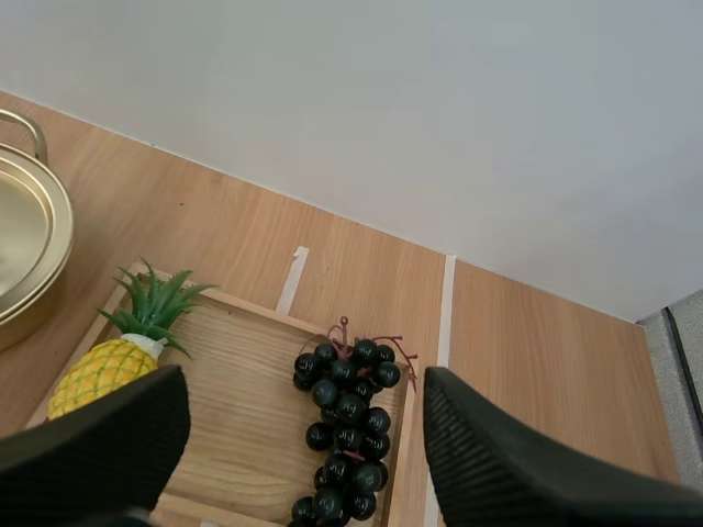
Prompt: is the surface at (627,466) further away than 19 cm from cam
(Y/N)
Response: Y

Prompt: From where this photo was taken, how far away is the surface at (138,215)? A rough figure will do.
Response: ~40 cm

Prompt: What is the direct line distance between the surface at (138,215) and the surface at (419,314)? A rough figure will do.
Response: ~29 cm

Prompt: How far is the surface at (520,389) to the surface at (627,466)? A rough figure will do.
Response: ~13 cm

